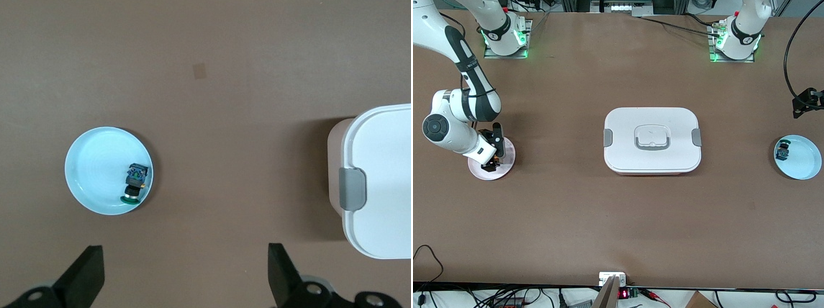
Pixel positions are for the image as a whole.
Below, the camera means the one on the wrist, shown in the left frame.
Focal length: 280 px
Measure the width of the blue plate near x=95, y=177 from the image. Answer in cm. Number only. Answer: 18.7
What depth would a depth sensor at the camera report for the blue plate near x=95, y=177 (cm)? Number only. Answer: 59.2
